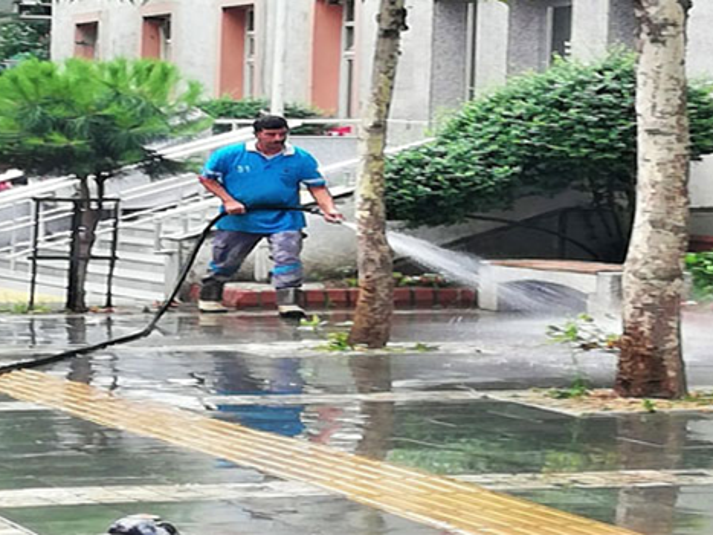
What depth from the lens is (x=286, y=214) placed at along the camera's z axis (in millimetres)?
18435

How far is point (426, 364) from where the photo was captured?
1522 centimetres

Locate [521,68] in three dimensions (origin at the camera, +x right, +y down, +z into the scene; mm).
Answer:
(2079, -2513, 26329)

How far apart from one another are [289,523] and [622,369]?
4.82 m

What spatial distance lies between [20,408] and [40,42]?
33538 mm

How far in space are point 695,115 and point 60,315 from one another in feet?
21.6

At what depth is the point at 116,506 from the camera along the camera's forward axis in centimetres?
871

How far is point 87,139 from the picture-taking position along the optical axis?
19403 millimetres

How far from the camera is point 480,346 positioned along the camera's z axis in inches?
666

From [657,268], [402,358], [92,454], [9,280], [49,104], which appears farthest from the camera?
[9,280]

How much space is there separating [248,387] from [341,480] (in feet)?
12.9

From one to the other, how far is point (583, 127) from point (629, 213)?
6.48ft

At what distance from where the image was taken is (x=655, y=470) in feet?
33.0

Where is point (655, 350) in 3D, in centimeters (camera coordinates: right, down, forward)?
(182, 51, 1268)

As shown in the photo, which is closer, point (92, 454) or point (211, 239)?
point (92, 454)

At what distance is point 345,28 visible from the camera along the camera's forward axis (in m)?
30.7

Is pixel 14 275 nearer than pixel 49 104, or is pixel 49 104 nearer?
pixel 49 104

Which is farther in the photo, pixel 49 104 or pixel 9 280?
pixel 9 280

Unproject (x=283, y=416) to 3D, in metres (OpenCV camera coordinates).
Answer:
(-0.42, 0.86, 12.02)

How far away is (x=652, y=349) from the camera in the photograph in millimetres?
12675

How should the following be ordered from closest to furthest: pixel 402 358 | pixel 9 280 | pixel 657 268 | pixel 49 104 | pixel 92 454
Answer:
pixel 92 454, pixel 657 268, pixel 402 358, pixel 49 104, pixel 9 280

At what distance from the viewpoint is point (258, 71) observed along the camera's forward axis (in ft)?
105

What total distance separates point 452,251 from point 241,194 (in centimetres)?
524
